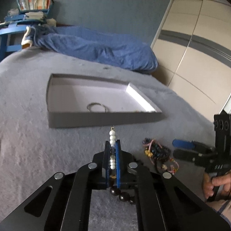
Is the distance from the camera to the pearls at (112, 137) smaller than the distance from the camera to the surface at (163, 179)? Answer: nope
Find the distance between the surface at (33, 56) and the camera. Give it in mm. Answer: Approximately 461 millimeters.
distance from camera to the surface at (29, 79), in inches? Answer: Approximately 10.2 inches.
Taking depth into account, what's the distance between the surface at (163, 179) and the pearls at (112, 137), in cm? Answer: It comes to 6.6 centimeters.
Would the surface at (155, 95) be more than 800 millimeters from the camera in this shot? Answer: nope
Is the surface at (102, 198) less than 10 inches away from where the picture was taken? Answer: yep
